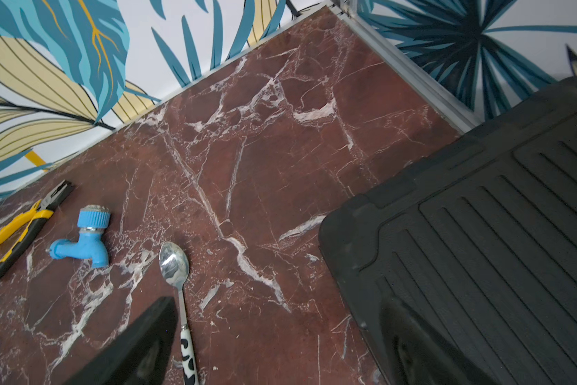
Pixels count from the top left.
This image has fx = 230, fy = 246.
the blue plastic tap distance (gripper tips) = 14.2 inches
